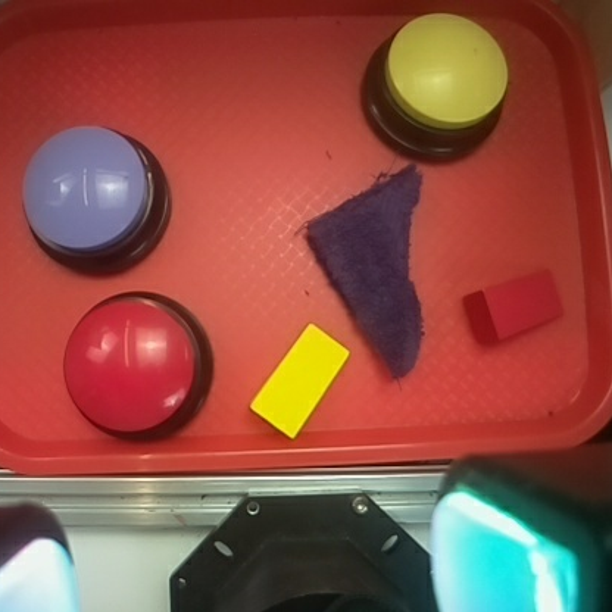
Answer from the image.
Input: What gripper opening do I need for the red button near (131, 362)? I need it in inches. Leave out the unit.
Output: 2.9
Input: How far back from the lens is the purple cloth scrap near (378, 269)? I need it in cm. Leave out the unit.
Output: 29.2
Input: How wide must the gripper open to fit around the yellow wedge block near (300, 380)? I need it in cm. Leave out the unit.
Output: 3.1
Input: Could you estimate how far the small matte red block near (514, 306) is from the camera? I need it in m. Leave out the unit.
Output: 0.283
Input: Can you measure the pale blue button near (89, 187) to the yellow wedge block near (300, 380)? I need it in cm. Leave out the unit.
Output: 16.1
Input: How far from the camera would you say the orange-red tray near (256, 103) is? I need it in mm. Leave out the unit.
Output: 303
